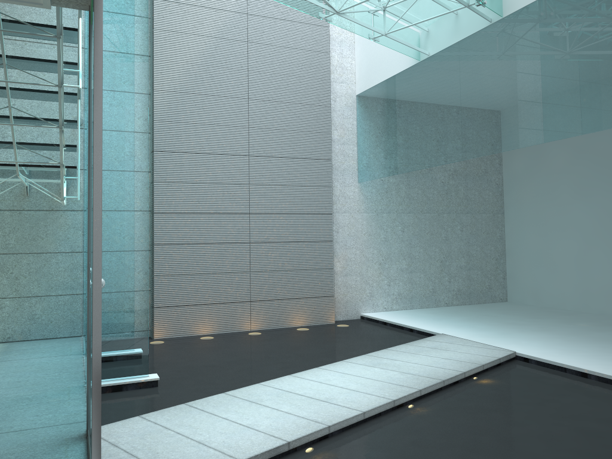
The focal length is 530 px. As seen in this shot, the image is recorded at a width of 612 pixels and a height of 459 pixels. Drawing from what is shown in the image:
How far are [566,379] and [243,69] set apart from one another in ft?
13.8

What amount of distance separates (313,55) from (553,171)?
3.29 metres

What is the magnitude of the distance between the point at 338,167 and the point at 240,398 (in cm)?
377

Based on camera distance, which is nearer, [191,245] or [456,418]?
[456,418]

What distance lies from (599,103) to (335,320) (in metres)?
3.72

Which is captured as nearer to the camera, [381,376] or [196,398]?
[196,398]

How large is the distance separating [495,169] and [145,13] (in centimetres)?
526

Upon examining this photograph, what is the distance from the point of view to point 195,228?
213 inches

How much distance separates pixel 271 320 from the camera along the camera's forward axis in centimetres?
568

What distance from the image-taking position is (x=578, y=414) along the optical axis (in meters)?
2.82

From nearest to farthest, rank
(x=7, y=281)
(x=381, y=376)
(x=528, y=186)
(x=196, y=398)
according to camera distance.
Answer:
1. (x=196, y=398)
2. (x=381, y=376)
3. (x=7, y=281)
4. (x=528, y=186)

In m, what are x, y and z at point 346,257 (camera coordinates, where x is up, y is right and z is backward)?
(-0.55, 0.49, -6.31)

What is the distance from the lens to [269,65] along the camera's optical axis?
19.1ft

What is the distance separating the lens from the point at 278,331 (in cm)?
551

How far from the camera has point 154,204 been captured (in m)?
5.27

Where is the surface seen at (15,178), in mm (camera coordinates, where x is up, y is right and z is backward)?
(281, -2541, -4630)

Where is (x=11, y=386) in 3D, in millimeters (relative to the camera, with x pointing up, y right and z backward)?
(-1107, -1857, -3335)

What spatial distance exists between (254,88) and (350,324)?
2.82m

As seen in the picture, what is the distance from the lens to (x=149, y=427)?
2.56m

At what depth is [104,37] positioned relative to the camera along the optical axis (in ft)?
11.6

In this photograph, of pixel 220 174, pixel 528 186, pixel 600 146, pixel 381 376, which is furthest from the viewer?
pixel 528 186

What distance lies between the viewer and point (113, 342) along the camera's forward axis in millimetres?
3451

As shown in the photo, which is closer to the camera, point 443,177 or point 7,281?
point 7,281
